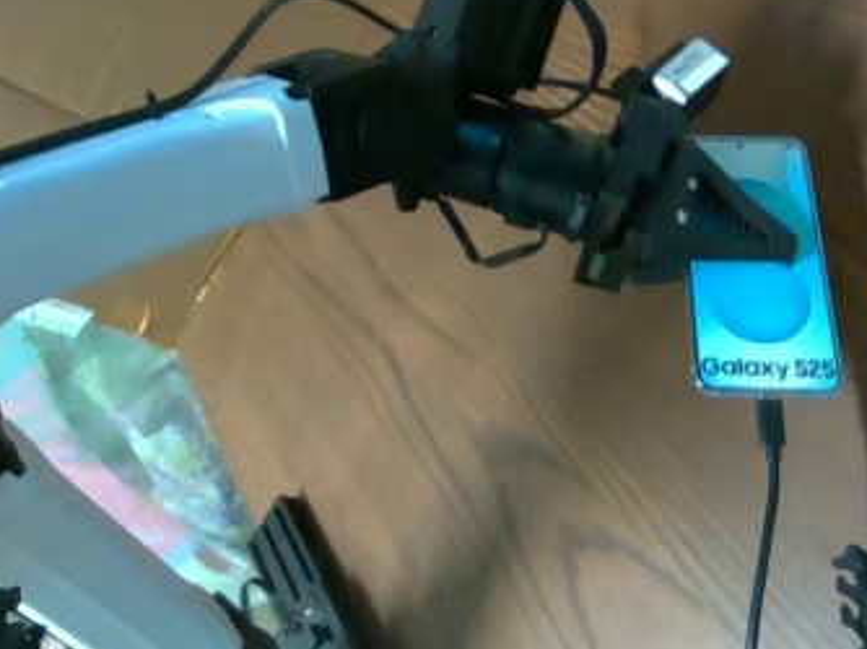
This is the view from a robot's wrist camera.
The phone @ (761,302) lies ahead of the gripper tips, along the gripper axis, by 313 mm.
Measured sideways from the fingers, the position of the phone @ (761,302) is 174 mm right.
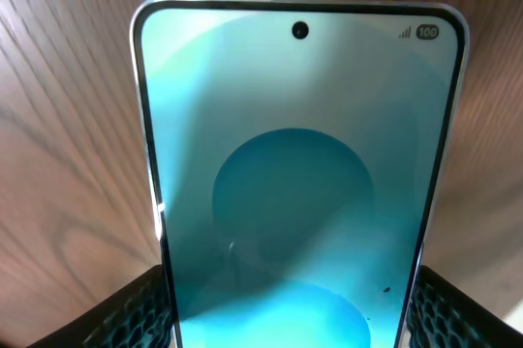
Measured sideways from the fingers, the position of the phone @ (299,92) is 4 mm right.
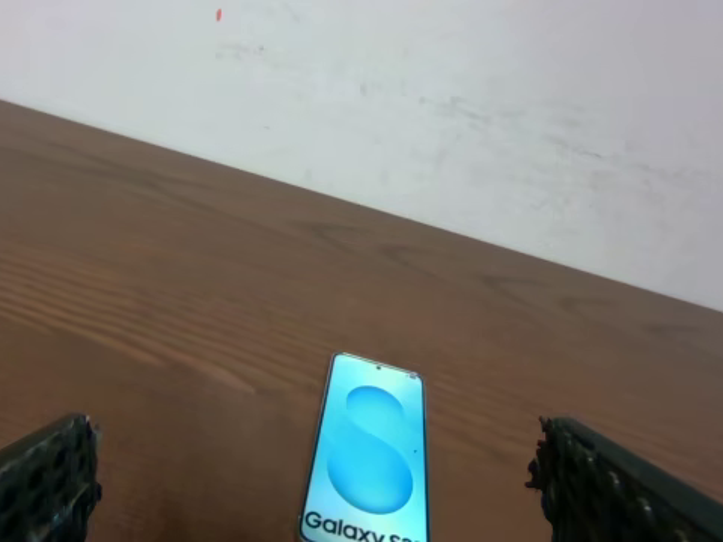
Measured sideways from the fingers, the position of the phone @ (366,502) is 29 mm right.
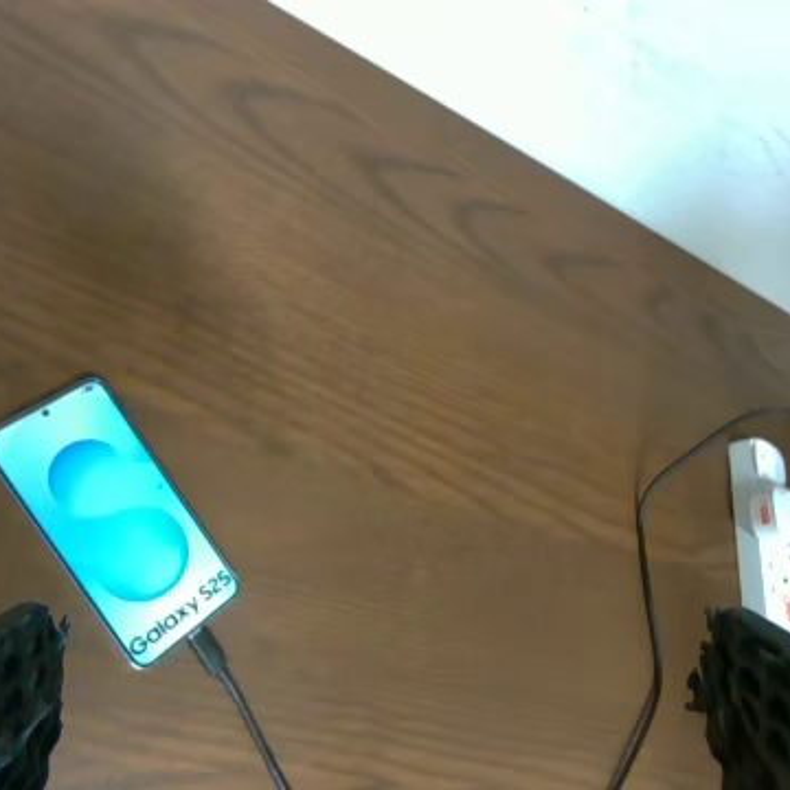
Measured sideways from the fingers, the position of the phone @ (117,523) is 138 mm left.
